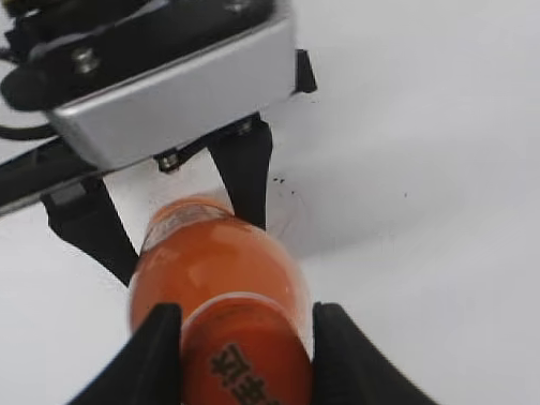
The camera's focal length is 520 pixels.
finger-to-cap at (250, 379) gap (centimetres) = 1.4
